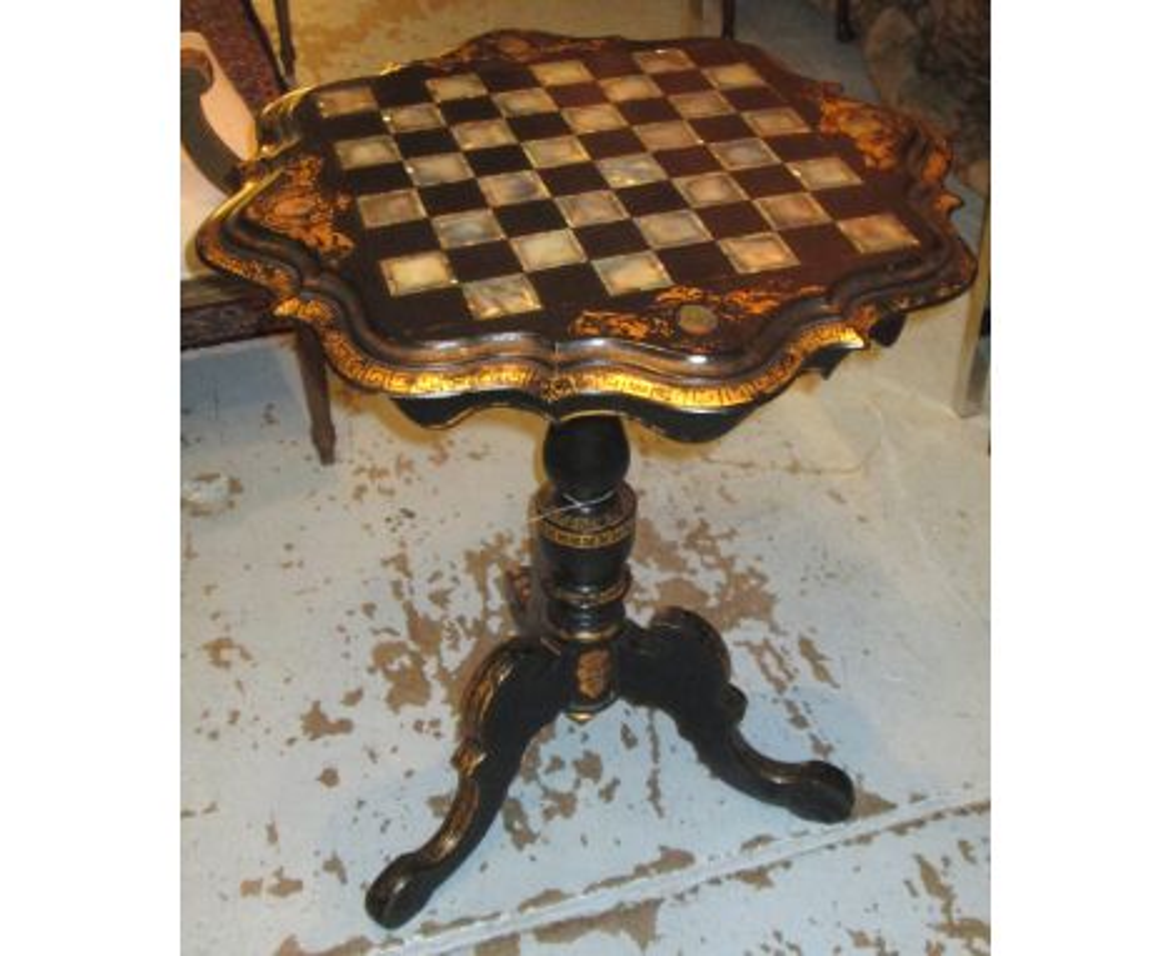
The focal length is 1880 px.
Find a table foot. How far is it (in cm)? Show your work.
Pixel: (479, 767)
Edges: (389, 927), (549, 646)
Span in pixels = sqrt((549 - 389)^2 + (927 - 646)^2) = 323 px
Actual span ≈ 28.0 cm
Depth = focal length * actual span / span in pixels = 1880 * 28.0 / 323 = 163.0 cm
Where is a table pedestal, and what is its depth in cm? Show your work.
Pixel: (591, 671)
Edges: (401, 922), (621, 426)
Span in pixels = sqrt((621 - 401)^2 + (922 - 426)^2) = 543 px
Actual span ≈ 47.0 cm
Depth = focal length * actual span / span in pixels = 1880 * 47.0 / 543 = 162.7 cm
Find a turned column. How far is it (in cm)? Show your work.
Pixel: (584, 549)
Edges: (584, 719), (586, 416)
Span in pixels = sqrt((586 - 584)^2 + (719 - 416)^2) = 303 px
Actual span ≈ 24.9 cm
Depth = focal length * actual span / span in pixels = 1880 * 24.9 / 303 = 154.5 cm
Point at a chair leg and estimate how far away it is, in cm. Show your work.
Pixel: (316, 391)
Edges: (304, 326), (329, 464)
Span in pixels = sqrt((329 - 304)^2 + (464 - 326)^2) = 140 px
Actual span ≈ 15.1 cm
Depth = focal length * actual span / span in pixels = 1880 * 15.1 / 140 = 202.8 cm
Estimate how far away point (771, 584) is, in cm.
196.1
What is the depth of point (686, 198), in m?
1.444
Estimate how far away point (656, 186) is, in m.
1.456
